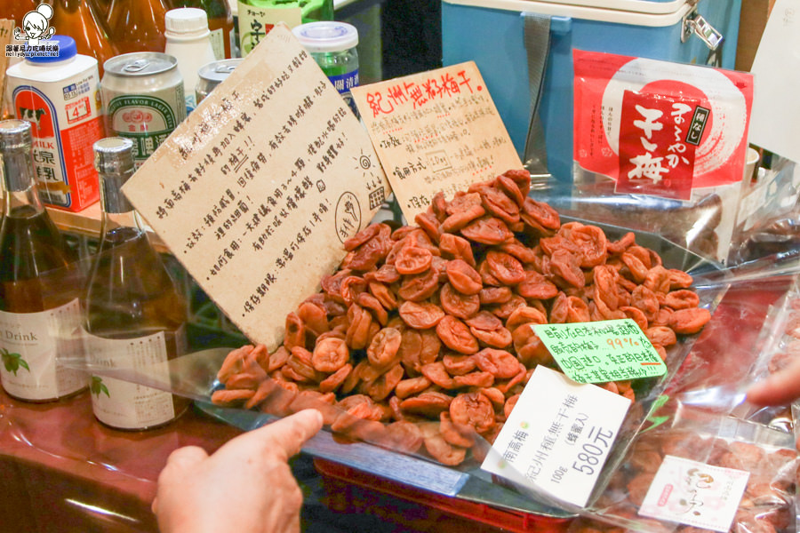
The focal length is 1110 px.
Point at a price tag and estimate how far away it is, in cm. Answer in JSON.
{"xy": [261, 187], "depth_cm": 102.5}
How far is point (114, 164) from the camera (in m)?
0.94
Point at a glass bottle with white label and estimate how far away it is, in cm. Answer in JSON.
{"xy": [131, 307], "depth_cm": 101.3}
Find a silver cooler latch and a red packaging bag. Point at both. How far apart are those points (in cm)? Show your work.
Silver cooler latch: pixel (704, 35), depth ≈ 120.3 cm
Red packaging bag: pixel (662, 137), depth ≈ 114.1 cm
Gap across the image ≈ 13.2 cm
Depth gap = 120.3 - 114.1 = 6.2 cm
Straight-line distance = sqrt(gap across the image^2 + depth gap^2) = sqrt(13.2^2 + 6.2^2) = 14.6 cm
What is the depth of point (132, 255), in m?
1.03
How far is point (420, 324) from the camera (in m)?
0.95
